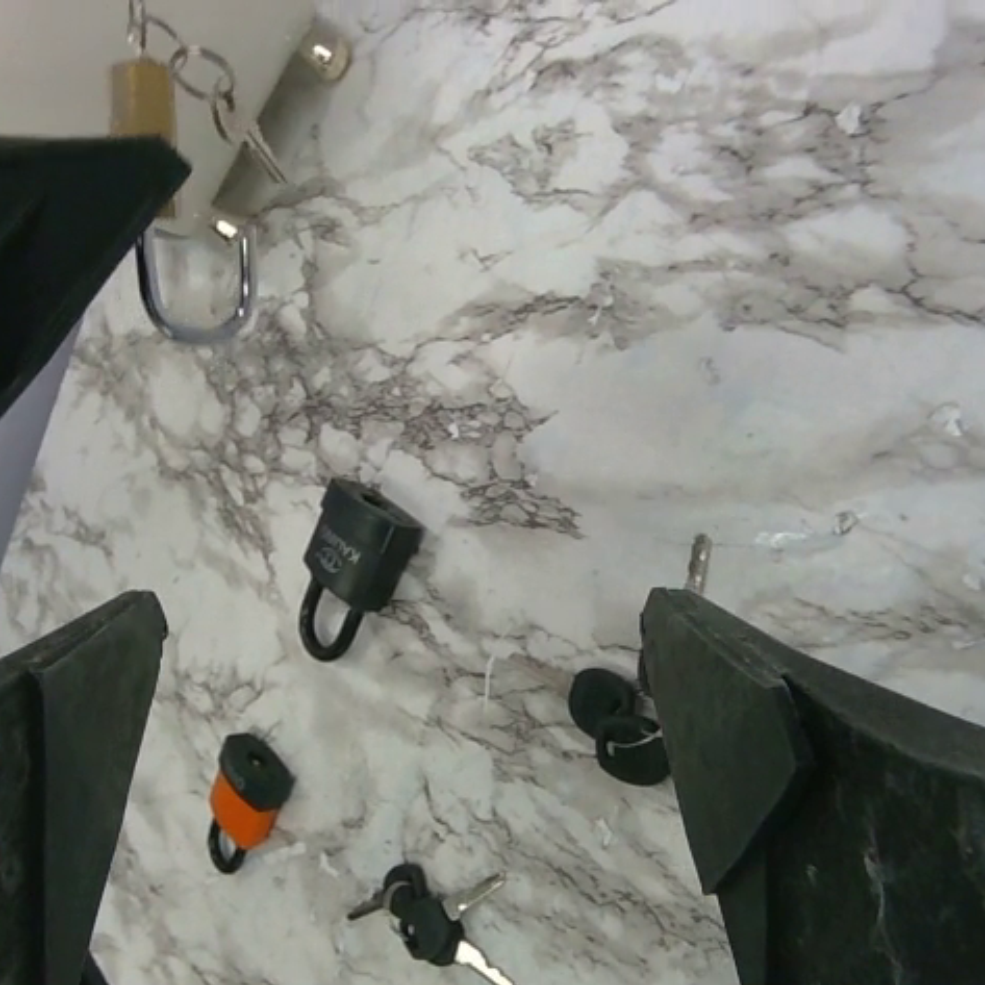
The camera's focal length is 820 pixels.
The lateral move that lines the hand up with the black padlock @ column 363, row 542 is 2.7 centimeters to the left.
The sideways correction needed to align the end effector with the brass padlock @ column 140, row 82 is 7.0 centimeters to the left.
